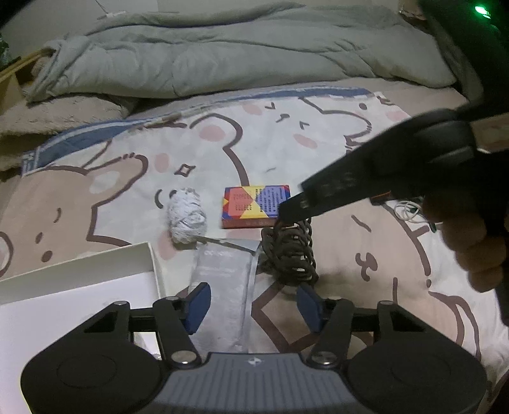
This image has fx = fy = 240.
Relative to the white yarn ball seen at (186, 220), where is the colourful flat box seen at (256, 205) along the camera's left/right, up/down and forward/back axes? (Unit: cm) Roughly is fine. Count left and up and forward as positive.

[-8, +2, +3]

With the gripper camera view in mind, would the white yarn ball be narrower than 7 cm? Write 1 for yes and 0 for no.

1

